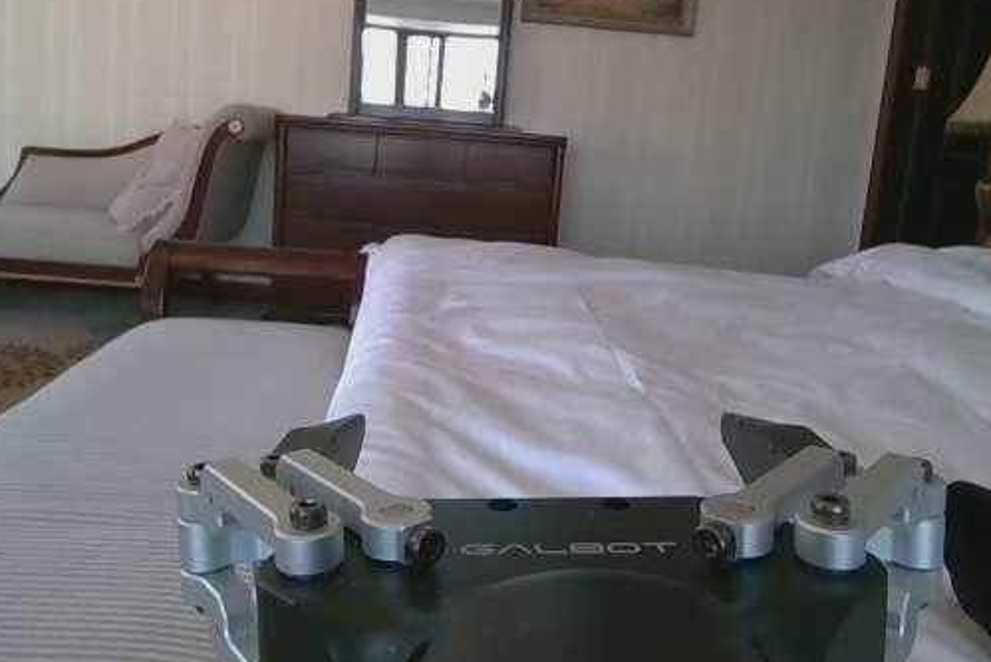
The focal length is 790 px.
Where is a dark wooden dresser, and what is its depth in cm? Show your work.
Position in the image: (360, 179)
Edge pixels: (277, 182), (561, 182)
Size in the image = 561 - 277 = 284 px
True size ≈ 113.1 cm
Depth = focal length · true size / size in the image = 790 · 113.1 / 284 = 314.6 cm
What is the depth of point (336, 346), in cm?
147.8
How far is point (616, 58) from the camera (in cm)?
359.7
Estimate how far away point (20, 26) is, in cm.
338.4
